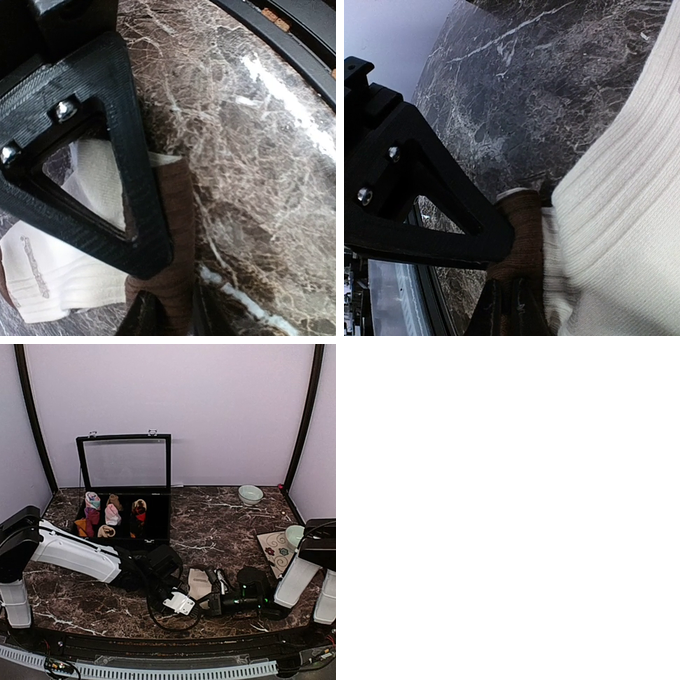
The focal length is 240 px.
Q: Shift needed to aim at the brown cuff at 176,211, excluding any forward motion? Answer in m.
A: 0.000 m to the right / 0.038 m up
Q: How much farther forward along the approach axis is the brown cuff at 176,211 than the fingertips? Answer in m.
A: 0.010 m
